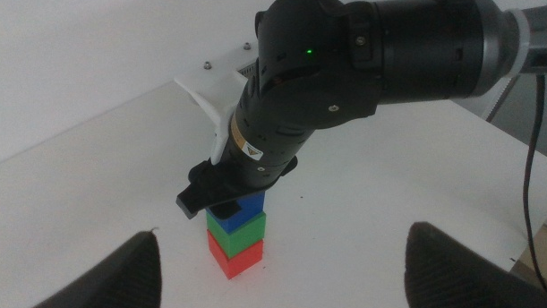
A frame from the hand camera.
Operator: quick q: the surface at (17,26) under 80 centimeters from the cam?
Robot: Yep
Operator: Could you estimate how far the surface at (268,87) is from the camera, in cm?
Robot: 22.0 centimeters
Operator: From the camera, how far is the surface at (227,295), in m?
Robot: 0.492 meters
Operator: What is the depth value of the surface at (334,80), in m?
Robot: 0.211 meters
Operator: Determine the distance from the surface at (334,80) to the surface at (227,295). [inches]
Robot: 14.3 inches
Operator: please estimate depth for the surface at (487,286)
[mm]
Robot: 82 millimeters
